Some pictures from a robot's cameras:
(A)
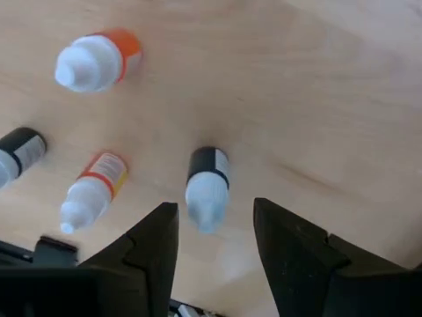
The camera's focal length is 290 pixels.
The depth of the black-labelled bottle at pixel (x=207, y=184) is 4.2 inches.
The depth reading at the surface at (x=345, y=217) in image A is 6.1 inches.
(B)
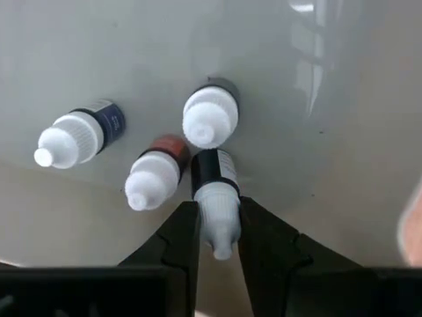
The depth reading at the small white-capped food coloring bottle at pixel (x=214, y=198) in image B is 3.8 inches.
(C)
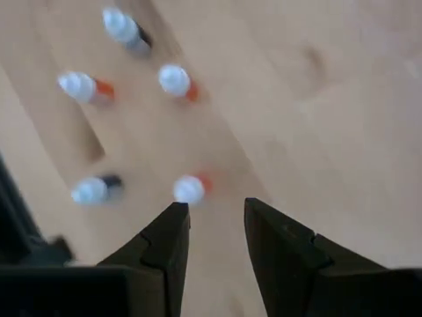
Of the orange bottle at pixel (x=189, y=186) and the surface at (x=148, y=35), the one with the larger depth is the surface at (x=148, y=35).
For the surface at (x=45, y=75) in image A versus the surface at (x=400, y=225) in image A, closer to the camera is the surface at (x=45, y=75) in image A.
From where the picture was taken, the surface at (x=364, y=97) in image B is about 4.5 inches away.
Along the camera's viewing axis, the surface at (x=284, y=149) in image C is 7.9 inches out.
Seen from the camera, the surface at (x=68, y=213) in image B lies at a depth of 5.3 inches.
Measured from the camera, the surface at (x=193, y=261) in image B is 2.7 inches away.
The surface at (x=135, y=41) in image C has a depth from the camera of 7.8 inches.
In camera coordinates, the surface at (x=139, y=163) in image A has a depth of 5.6 inches.
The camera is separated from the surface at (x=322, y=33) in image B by 4.2 inches.
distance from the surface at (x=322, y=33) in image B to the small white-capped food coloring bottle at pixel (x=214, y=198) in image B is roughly 2.8 inches
